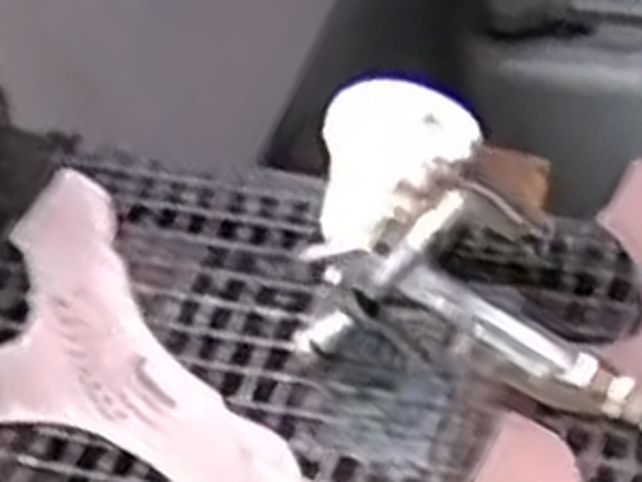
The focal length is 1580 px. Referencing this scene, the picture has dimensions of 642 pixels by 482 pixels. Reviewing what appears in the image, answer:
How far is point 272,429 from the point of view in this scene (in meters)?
0.771

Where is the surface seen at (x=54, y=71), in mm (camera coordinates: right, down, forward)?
(-163, -105, 1045)

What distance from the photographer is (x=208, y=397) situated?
78.6cm

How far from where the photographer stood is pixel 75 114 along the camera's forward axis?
1053mm

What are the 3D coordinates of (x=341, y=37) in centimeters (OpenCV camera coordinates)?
(2.2, -20.2, 161.5)

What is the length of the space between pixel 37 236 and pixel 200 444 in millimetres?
162

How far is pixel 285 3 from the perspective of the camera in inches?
54.80

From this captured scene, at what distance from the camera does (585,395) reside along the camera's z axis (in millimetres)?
726

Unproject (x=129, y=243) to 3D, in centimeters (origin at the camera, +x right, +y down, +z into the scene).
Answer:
(-9.9, 0.2, 86.4)

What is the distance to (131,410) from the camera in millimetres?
790

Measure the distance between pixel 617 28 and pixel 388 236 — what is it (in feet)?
3.102

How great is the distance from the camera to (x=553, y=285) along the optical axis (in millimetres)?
799

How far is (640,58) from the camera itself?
1.576 meters

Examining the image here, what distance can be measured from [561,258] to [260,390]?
16.5 cm

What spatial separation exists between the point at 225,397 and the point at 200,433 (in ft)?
0.075

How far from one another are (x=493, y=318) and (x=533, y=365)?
0.097 ft

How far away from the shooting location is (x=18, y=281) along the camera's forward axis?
851mm
